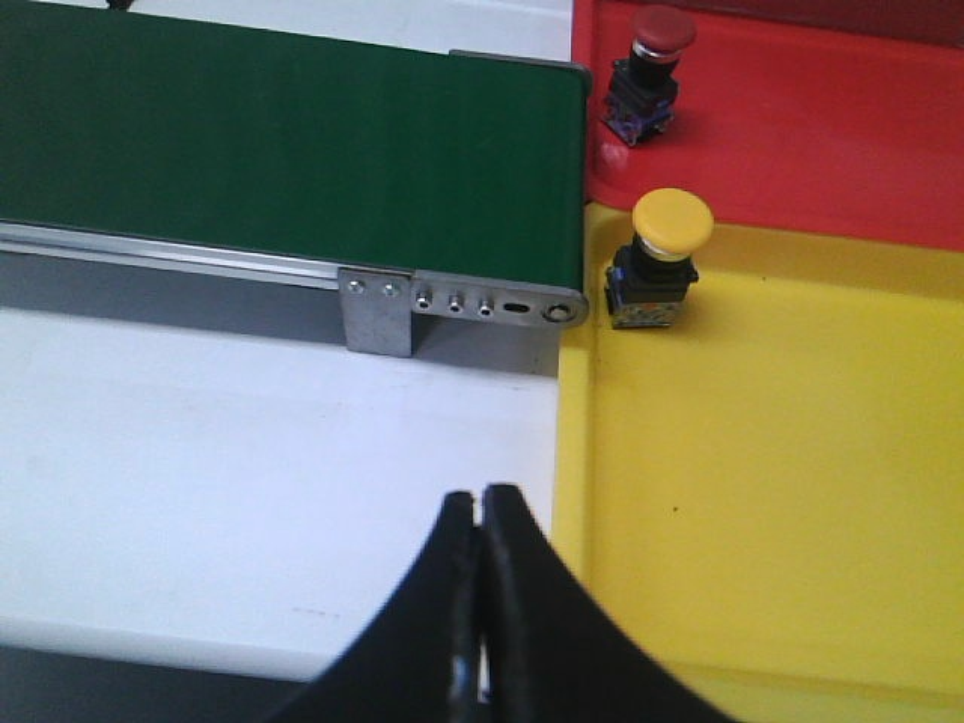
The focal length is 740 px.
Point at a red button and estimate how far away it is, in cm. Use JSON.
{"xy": [665, 29], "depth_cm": 42.3}
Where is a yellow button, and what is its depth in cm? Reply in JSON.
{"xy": [671, 217], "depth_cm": 34.5}
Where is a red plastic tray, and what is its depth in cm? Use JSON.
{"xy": [808, 128], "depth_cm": 49.7}
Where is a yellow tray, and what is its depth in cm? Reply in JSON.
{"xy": [761, 482], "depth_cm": 35.8}
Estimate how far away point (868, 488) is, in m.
0.36
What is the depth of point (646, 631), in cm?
31.9
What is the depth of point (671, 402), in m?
0.38
